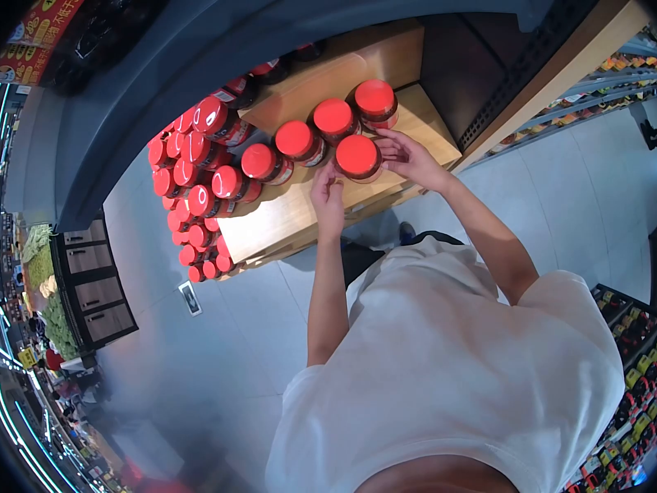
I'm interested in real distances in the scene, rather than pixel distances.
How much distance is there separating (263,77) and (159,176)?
408 millimetres

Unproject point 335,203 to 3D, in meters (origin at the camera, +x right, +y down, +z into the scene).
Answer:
(0.012, -0.080, 0.471)

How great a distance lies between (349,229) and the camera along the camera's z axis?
5.046ft

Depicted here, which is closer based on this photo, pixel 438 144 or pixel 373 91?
pixel 373 91

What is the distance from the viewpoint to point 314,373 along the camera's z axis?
1.253 ft

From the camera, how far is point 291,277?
1.718m

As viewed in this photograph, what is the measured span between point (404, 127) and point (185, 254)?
915mm

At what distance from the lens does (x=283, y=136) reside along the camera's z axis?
1.473ft

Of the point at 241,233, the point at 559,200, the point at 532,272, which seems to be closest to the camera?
the point at 532,272

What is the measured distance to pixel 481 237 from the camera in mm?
398

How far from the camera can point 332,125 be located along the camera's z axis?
43.1 cm

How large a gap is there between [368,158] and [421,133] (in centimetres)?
17.3

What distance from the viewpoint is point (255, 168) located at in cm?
47.7

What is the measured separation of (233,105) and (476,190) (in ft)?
4.398

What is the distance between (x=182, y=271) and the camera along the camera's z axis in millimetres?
1939

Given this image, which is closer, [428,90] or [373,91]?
[373,91]

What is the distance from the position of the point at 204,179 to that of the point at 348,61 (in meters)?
0.398

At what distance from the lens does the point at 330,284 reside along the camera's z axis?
19.03 inches

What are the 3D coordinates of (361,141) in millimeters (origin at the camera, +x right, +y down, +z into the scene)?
(57, -184, 412)

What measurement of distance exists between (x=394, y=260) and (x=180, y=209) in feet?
2.116

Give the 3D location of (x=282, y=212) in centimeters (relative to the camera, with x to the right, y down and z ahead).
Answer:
(-10.8, -8.0, 58.4)

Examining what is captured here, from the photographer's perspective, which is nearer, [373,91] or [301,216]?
[373,91]

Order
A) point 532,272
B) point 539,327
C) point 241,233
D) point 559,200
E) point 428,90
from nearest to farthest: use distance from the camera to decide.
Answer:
point 539,327 < point 532,272 < point 428,90 < point 241,233 < point 559,200
